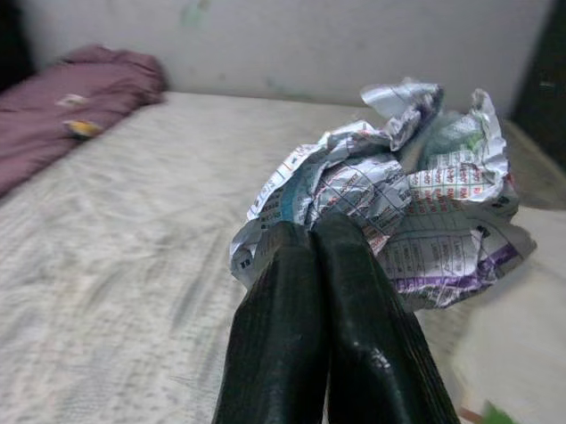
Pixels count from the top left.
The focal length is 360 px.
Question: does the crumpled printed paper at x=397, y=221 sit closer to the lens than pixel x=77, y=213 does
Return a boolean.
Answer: True

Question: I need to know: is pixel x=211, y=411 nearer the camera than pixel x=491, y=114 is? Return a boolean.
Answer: False

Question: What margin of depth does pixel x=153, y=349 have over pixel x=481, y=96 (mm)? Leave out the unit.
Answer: 362

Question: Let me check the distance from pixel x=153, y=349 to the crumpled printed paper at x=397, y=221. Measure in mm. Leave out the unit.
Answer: 472

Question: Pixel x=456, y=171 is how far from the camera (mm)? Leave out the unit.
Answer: 116

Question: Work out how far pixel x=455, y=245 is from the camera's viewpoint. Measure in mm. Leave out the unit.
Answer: 118

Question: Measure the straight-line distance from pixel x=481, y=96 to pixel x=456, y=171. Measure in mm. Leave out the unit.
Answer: 36

